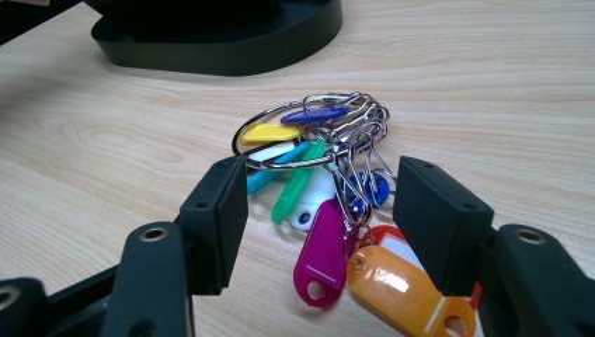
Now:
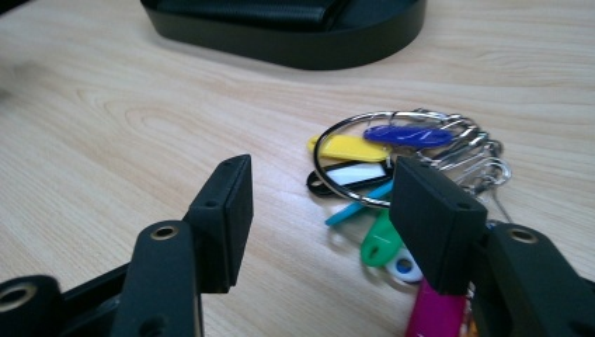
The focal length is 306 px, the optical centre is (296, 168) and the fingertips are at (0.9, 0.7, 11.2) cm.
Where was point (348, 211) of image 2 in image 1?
[261, 181]
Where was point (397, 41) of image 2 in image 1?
[318, 42]
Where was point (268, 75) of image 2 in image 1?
[206, 84]
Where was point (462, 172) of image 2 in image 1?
[351, 133]
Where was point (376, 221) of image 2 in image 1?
[286, 186]
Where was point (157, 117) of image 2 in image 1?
[106, 131]
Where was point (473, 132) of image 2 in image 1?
[368, 104]
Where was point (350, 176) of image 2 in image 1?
[268, 153]
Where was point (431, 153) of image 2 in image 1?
[332, 126]
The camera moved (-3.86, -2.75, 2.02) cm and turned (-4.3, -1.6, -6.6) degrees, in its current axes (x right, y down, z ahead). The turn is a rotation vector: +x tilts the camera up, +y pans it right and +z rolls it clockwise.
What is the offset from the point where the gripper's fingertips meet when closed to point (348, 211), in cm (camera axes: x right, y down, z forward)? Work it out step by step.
In image 1: (261, 181)
Lens distortion: small
With the camera's turn undone = (261, 181) rotated by (4.3, 1.6, 6.6) degrees = (270, 154)
Parallax in x = 270 - 348 = -78 px
Pixels from centre = 270 - 296 = -26 px
Depth = (focal length * move right - pixels from centre * move ahead) / parallax = (306 * (-3.86) - (-26) * 2.02) / (-78) = (-1181.16 - (-52.52)) / (-78) = -1128.64 / (-78) = 14.5 cm
Right of the camera = (x - centre x) * depth / focal length = (348 - 296) * 14.5 / 306 = 2.5 cm
Down from the camera = (y - centre y) * depth / focal length = (211 - 168) * 14.5 / 306 = 2.0 cm
From the fingertips = (right, down, depth) - fingertips = (2.5, 2.0, 14.5) - (0.9, 0.7, 11.2) = (1.6, 1.3, 3.3) cm
Would the fingertips close on that exact spot? no
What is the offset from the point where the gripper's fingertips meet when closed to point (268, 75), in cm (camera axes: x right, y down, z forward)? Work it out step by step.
In image 1: (206, 84)
Lens distortion: small
With the camera's turn undone = (206, 84) rotated by (4.3, 1.6, 6.6) degrees = (225, 50)
Parallax in x = 225 - 268 = -43 px
Pixels from centre = 225 - 296 = -71 px
Depth = (focal length * move right - pixels from centre * move ahead) / parallax = (306 * (-3.86) - (-71) * 2.02) / (-43) = (-1181.16 - (-143.42)) / (-43) = -1037.74 / (-43) = 24.1 cm
Right of the camera = (x - centre x) * depth / focal length = (268 - 296) * 24.1 / 306 = -2.2 cm
Down from the camera = (y - centre y) * depth / focal length = (75 - 168) * 24.1 / 306 = -7.3 cm
From the fingertips = (right, down, depth) - fingertips = (-2.2, -7.3, 24.1) - (0.9, 0.7, 11.2) = (-3.1, -8.0, 12.9) cm
Would the fingertips close on that exact spot? no
